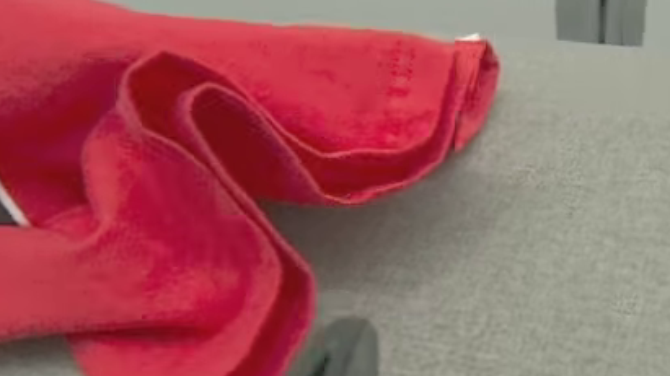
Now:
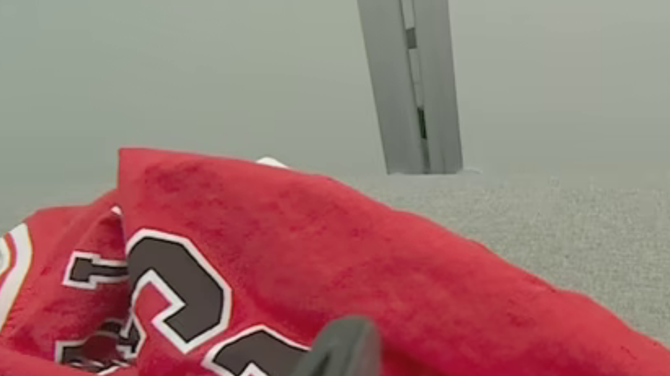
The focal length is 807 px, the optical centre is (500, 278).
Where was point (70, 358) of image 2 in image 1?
hidden
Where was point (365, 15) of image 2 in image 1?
out of view
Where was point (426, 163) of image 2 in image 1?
[601, 38]
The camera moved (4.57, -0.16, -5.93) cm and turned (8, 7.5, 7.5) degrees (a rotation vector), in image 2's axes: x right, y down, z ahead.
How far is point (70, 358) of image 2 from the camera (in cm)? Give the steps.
Match in image 1: hidden, so can't triangulate
Depth ≈ 28.5 cm
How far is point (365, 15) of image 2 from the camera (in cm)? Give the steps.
Match in image 1: out of view, so can't triangulate
Depth ≈ 70.9 cm
